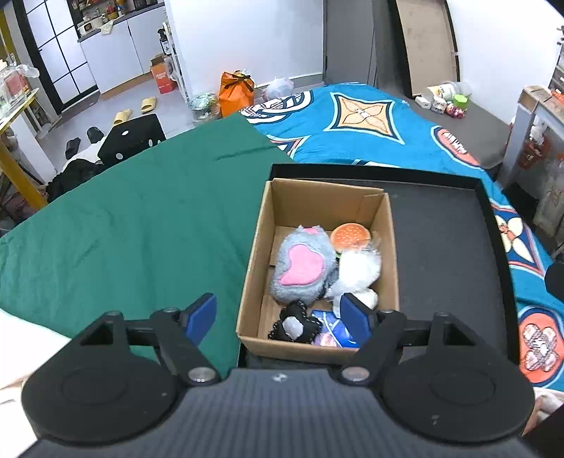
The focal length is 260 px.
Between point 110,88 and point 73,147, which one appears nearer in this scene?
point 73,147

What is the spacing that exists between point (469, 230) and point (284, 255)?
1.088 ft

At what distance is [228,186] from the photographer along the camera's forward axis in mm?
469

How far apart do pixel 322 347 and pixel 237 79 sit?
4.501ft

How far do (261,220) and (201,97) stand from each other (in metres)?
1.286

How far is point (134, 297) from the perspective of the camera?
14.06 inches

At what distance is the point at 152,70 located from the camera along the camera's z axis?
1.543 m

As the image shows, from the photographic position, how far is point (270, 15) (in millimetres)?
1105

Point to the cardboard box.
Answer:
(259, 247)

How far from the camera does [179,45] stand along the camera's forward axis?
1089 millimetres

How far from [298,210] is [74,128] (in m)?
2.576

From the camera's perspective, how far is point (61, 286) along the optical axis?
0.375m

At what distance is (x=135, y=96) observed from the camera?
1.807m

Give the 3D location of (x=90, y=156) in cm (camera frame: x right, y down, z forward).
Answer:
(-114.3, -47.2, 123.2)

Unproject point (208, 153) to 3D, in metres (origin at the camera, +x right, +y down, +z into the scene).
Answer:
(-0.150, -0.174, 0.530)

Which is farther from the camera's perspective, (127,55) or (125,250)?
(127,55)

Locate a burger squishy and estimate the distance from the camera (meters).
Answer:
(351, 237), 0.332 meters

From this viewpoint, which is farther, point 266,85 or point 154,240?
point 266,85

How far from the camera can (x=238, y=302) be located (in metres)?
0.345
